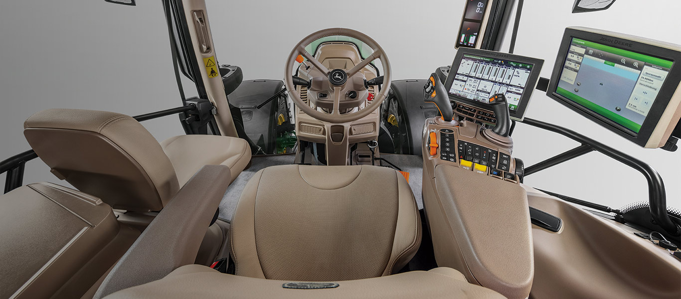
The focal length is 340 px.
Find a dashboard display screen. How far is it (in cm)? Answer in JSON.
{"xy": [611, 81], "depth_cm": 81.8}
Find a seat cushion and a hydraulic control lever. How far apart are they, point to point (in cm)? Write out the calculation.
Seat cushion: at (325, 223), depth ≈ 77.7 cm
Hydraulic control lever: at (501, 123), depth ≈ 91.0 cm
Difference in the image plane ≈ 52.8 cm
Depth difference = 91.0 - 77.7 = 13.3 cm
Distance = √(difference in the image plane² + depth difference²) = √(52.8² + 13.3²) = 54.4 cm
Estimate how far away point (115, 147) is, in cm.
67.0
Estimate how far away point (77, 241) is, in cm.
65.5
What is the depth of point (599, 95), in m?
0.86
